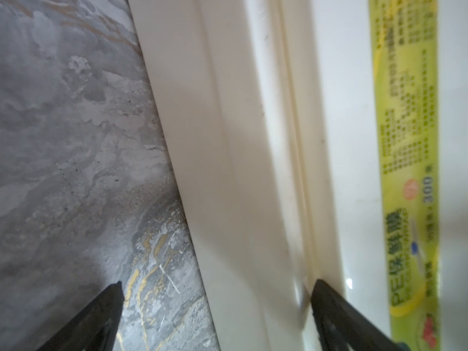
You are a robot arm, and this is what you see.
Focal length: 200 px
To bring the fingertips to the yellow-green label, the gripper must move 0.062 meters right, 0.103 meters up and 0.019 meters forward.
